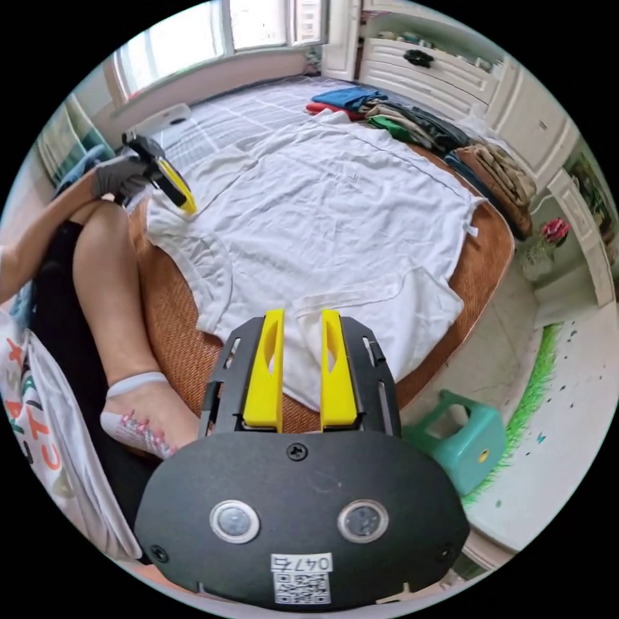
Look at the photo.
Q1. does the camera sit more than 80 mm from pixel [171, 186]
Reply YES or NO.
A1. YES

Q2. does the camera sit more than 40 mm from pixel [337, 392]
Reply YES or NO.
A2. YES

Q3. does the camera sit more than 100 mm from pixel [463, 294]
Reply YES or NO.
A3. YES

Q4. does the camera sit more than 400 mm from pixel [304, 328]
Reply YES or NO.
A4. NO

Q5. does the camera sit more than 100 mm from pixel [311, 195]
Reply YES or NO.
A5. YES

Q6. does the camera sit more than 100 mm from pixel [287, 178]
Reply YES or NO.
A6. YES

